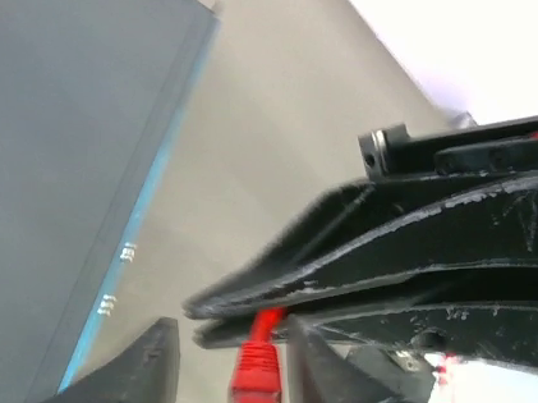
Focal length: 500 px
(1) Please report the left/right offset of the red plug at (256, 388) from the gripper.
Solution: 7 millimetres right.
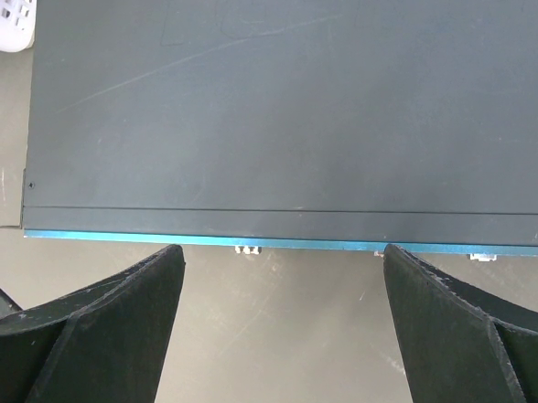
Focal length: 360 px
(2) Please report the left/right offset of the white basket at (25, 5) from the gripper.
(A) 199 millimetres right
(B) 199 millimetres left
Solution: B
